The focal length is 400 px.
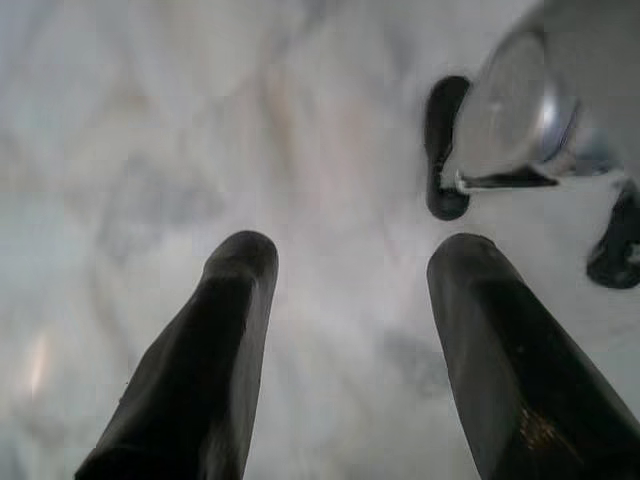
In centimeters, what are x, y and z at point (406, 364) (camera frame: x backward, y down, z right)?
(-65.4, 19.8, 14.2)

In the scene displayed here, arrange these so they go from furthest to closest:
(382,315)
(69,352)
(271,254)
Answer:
(69,352), (382,315), (271,254)

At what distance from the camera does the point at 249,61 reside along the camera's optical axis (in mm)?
571

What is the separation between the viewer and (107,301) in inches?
29.17

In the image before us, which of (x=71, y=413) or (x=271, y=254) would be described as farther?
(x=71, y=413)

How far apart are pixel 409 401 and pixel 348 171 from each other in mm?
396

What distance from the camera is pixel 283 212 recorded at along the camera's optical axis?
2.045 feet

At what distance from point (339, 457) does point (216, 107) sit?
0.644 meters

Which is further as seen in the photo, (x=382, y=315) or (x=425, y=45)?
(x=382, y=315)

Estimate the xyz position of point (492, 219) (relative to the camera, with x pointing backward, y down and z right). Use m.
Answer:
(-0.580, -0.034, 0.250)

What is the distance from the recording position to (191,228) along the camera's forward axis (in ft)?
2.147

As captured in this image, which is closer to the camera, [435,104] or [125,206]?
[435,104]

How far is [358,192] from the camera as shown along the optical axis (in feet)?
1.957

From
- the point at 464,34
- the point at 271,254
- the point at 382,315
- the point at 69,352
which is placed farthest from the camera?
the point at 69,352

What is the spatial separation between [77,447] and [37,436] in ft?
0.300

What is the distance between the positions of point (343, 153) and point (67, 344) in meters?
0.668

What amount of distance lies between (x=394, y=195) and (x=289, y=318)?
26.3cm

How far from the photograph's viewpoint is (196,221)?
25.57 inches

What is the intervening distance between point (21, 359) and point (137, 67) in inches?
25.57

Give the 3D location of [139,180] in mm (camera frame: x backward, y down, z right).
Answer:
(-648, -101, -291)

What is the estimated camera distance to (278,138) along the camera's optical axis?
59.5 centimetres

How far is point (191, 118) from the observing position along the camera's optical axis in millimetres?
607

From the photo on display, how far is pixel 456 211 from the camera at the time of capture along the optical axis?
57.4cm
